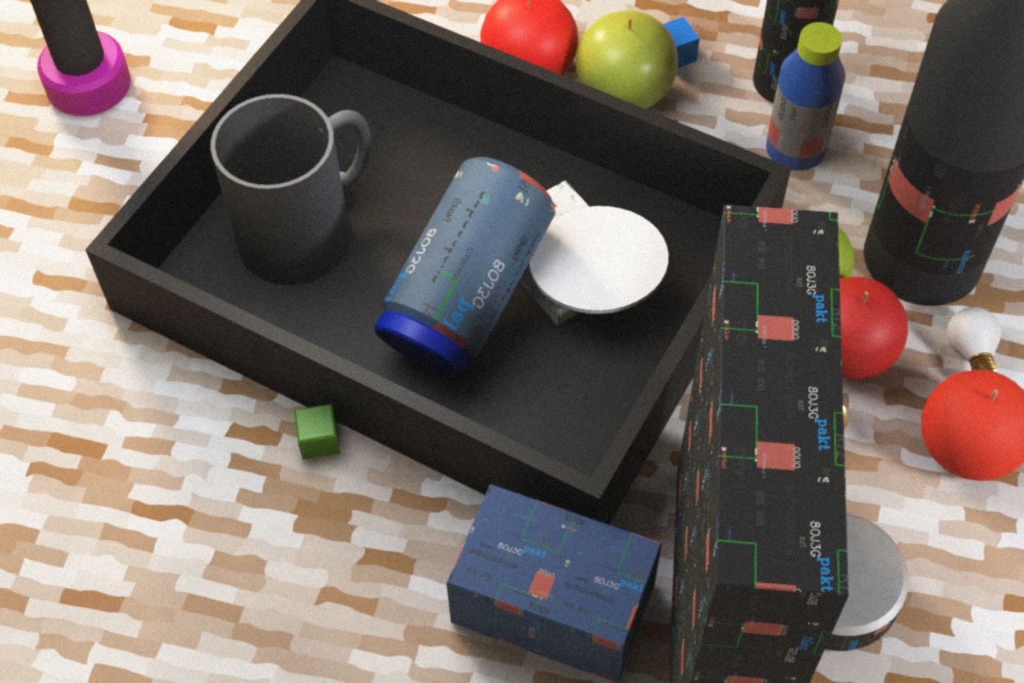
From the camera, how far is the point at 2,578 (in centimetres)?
100.0

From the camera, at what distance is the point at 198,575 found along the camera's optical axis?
1.000 meters

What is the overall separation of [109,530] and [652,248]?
1.391 feet

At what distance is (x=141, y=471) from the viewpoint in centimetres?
104.2

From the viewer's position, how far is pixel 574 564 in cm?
93.2

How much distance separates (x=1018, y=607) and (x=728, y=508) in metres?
0.383

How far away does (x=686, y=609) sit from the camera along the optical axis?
0.843m

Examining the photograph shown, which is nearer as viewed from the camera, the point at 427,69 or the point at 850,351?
the point at 850,351

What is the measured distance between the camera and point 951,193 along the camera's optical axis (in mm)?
1002

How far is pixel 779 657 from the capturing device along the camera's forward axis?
2.417ft

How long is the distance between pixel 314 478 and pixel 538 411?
0.161 metres

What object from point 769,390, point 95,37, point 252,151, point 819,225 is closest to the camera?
point 769,390

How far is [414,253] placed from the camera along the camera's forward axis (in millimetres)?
1045

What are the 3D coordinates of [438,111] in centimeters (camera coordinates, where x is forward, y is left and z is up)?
(121.0, 5.9, 18.3)

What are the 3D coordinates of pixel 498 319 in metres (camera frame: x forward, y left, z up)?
(1.103, 0.010, 0.016)

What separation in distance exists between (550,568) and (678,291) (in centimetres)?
27.3

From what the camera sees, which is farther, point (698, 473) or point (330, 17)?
point (330, 17)
